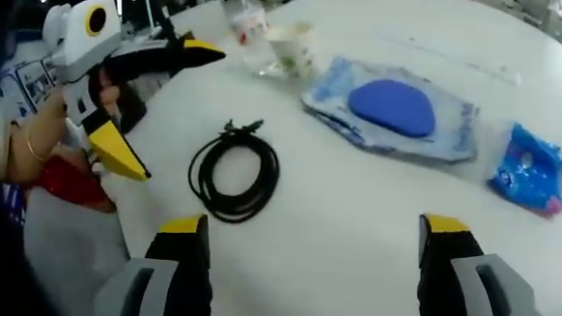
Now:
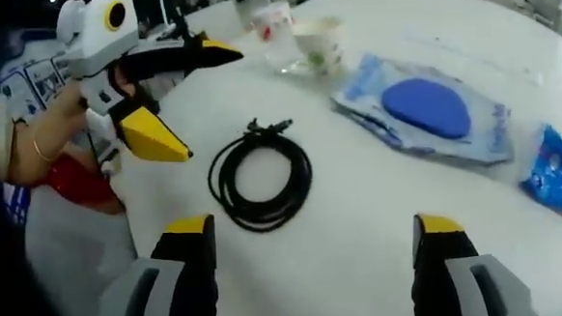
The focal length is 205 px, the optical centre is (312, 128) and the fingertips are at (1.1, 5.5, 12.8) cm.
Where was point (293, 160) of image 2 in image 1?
[262, 158]
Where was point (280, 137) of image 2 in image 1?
[252, 137]
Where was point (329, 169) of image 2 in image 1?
[298, 166]
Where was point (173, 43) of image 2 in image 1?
[157, 43]
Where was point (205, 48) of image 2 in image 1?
[187, 49]
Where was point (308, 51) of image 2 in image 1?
[280, 55]
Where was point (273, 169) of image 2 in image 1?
[247, 166]
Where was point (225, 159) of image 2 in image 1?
[204, 158]
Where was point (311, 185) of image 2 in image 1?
[278, 180]
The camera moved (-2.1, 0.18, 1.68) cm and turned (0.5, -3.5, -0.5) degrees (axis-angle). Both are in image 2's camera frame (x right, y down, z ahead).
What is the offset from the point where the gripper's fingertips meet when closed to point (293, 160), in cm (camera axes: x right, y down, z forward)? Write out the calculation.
Same point in image 1: (262, 158)
Lens distortion: small
With the camera's turn undone = (262, 158) rotated by (-0.5, 3.5, 0.5) degrees = (275, 159)
Parallax in x = 275 - 293 = -18 px
Pixels from centre = 275 - 312 = -37 px
Depth = (focal length * move right - pixels from centre * move ahead) / parallax = (205 * (-2.1) - (-37) * 1.68) / (-18) = (-430.5 - (-62.16)) / (-18) = -368.34 / (-18) = 20.5 cm
Right of the camera = (x - centre x) * depth / focal length = (293 - 312) * 20.5 / 205 = -1.9 cm
Down from the camera = (y - centre y) * depth / focal length = (160 - 128) * 20.5 / 205 = 3.2 cm
Offset = (right, down, depth) - fingertips = (-1.9, 3.2, 20.5) - (1.1, 5.5, 12.8) = (-3.0, -2.3, 7.7) cm
Between the fingers? no
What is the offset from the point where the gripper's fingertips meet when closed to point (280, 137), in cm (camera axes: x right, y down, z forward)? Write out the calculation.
Same point in image 1: (252, 137)
Lens distortion: too large to triangulate
Depth: about 22.5 cm
Right of the camera = (x - centre x) * depth / focal length = (280 - 312) * 22.5 / 205 = -3.5 cm
Down from the camera = (y - centre y) * depth / focal length = (137 - 128) * 22.5 / 205 = 1.0 cm
Offset = (right, down, depth) - fingertips = (-3.5, 1.0, 22.5) - (1.1, 5.5, 12.8) = (-4.6, -4.5, 9.7) cm
Between the fingers? no
